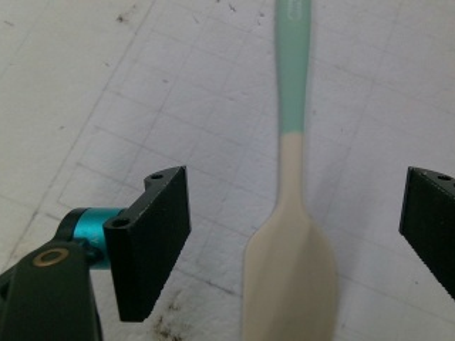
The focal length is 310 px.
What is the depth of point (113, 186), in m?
0.145
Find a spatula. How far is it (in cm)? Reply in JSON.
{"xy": [289, 280], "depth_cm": 14.0}
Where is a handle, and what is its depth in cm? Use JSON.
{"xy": [287, 67], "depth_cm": 16.2}
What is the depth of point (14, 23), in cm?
16.0
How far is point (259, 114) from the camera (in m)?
0.156
